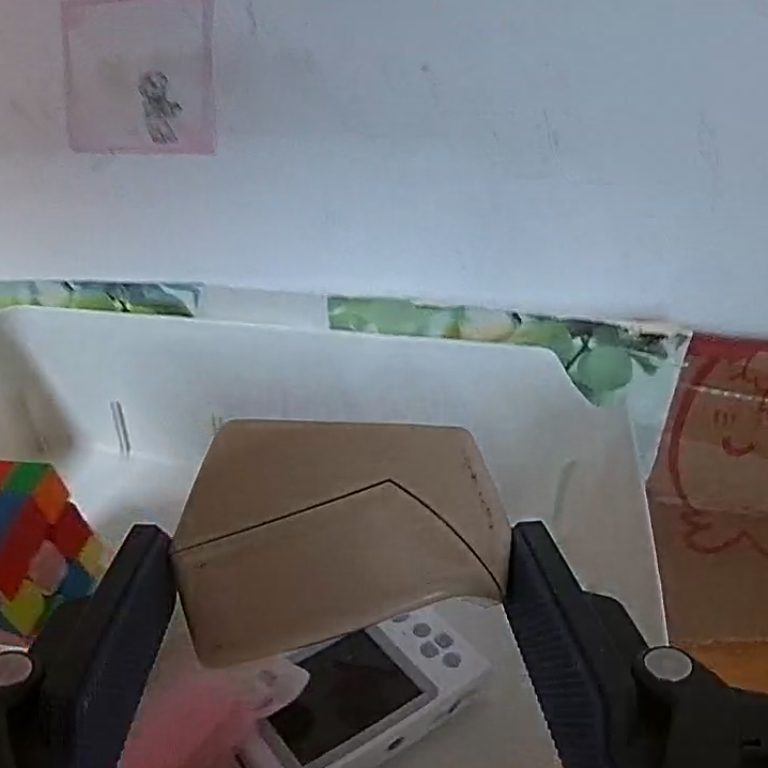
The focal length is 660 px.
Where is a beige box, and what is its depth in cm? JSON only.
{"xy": [348, 535], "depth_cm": 11.1}
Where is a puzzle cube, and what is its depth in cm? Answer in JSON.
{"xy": [0, 546], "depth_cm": 19.7}
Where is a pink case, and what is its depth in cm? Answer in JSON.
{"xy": [160, 754], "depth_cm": 18.1}
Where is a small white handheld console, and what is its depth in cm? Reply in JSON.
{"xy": [374, 690], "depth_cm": 20.5}
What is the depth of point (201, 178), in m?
0.267
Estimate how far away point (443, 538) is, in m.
0.111
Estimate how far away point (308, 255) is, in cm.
27.5
